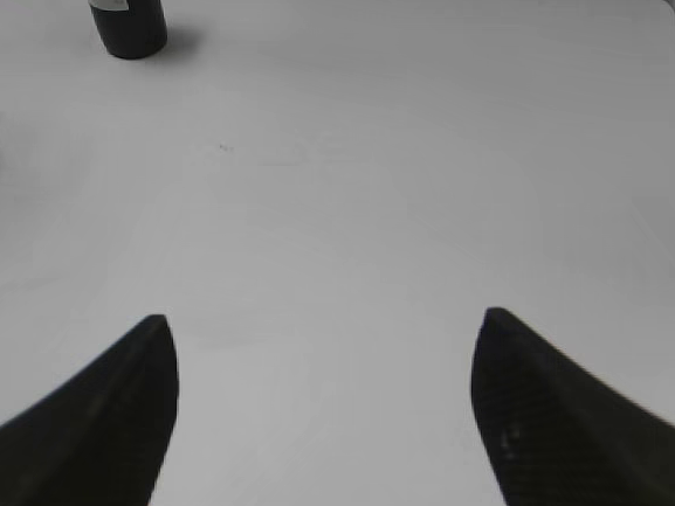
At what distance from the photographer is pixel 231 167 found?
1.393 ft

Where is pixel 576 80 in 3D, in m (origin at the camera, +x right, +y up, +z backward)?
(0.205, 0.149, -0.495)

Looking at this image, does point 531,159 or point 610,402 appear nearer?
point 610,402

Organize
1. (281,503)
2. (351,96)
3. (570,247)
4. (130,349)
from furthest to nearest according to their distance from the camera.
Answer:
(351,96) → (570,247) → (281,503) → (130,349)

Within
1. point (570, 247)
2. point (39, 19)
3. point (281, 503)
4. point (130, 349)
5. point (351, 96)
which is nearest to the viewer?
point (130, 349)

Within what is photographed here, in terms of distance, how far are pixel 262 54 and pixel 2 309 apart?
0.299 meters

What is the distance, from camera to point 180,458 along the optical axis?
0.973 ft

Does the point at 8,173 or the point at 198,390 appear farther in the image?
the point at 8,173

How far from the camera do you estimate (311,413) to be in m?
0.312

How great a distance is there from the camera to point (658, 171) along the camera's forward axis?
0.429 m

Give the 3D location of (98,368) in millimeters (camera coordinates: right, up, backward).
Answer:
(-39, -19, -94)

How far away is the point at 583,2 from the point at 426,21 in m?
0.163

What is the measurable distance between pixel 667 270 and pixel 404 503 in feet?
0.751

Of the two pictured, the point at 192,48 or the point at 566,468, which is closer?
the point at 566,468

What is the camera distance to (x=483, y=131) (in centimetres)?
45.4

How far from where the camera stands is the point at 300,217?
39.6cm

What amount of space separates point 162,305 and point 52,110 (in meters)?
0.219

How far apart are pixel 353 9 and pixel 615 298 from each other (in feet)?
1.198

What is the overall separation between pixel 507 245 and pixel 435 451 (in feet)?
0.490

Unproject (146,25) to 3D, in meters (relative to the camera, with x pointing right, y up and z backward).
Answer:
(-0.162, 0.194, -0.486)

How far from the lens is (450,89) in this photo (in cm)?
48.5

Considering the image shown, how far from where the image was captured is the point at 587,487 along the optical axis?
0.077m

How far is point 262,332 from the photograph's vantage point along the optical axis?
34.1 centimetres
